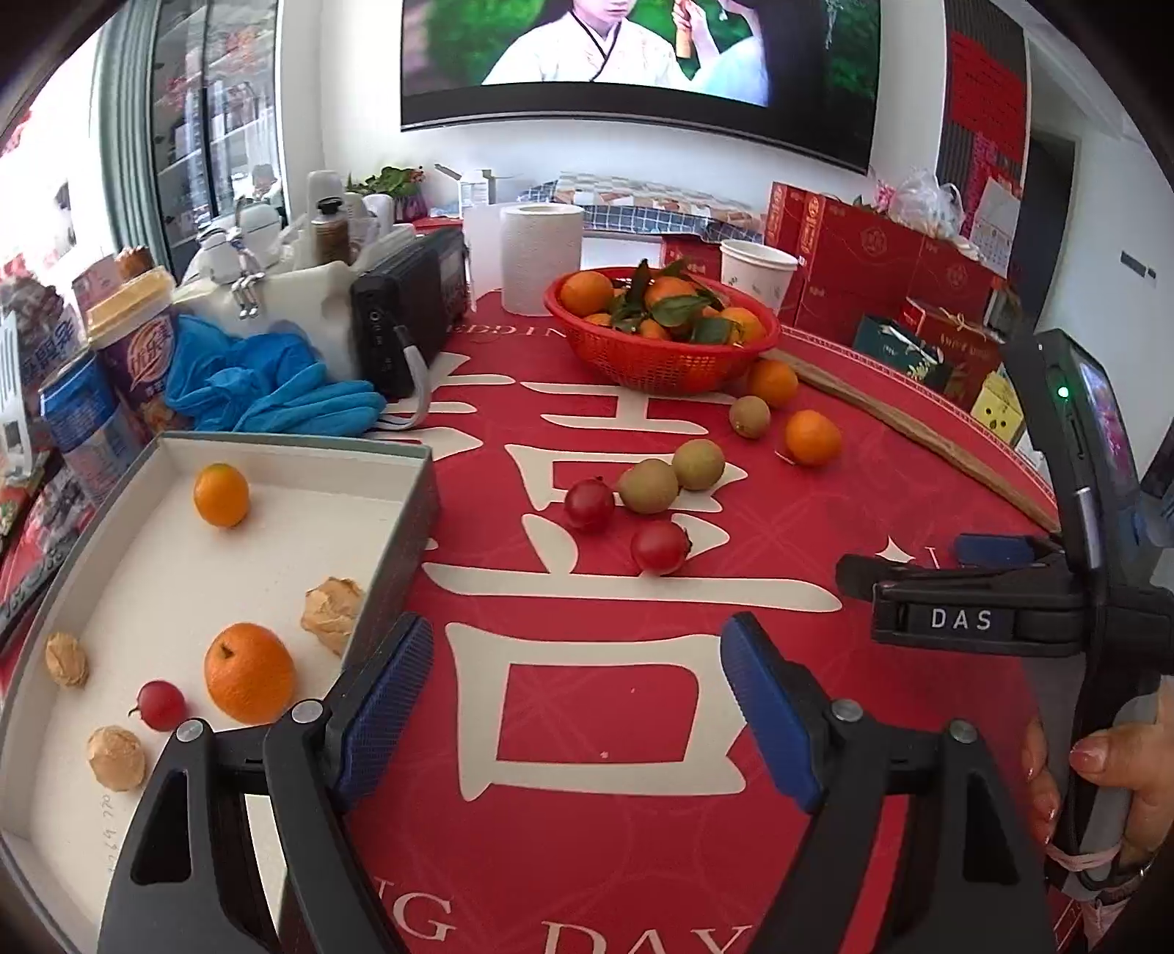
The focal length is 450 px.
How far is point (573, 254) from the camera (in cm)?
36.3
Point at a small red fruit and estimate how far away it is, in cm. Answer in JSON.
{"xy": [662, 548], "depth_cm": 18.0}
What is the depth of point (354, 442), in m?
0.193
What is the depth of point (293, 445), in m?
0.196
